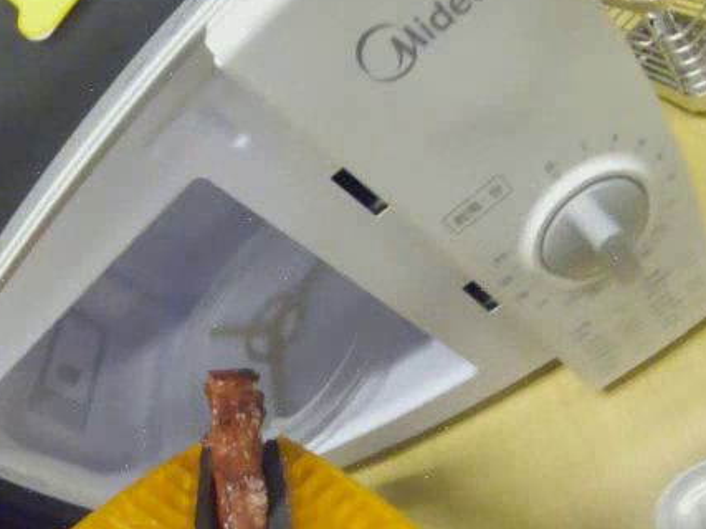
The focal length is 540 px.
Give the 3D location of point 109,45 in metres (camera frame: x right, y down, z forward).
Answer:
(-0.270, -0.292, 0.516)

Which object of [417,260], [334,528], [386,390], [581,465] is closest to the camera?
[334,528]

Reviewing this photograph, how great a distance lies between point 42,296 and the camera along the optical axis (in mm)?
166

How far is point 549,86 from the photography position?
123 mm

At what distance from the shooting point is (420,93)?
0.390ft

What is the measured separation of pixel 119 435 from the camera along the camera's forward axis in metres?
0.350

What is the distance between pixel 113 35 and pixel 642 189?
579 mm

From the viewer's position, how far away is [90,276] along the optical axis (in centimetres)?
16.3

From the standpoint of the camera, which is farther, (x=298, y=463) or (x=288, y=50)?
(x=298, y=463)

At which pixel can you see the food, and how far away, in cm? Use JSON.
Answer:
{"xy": [237, 458], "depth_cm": 11.8}

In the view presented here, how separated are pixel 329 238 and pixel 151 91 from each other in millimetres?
80

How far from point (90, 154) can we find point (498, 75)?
114 millimetres

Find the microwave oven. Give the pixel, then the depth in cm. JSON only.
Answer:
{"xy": [311, 177], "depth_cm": 15.5}

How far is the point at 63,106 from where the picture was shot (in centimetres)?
54.6

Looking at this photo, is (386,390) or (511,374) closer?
(511,374)

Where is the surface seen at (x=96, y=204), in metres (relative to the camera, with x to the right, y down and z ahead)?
(-0.077, -0.021, 0.145)

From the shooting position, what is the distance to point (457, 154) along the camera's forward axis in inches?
5.20

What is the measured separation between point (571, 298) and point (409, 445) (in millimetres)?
190

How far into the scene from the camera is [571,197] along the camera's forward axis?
149mm
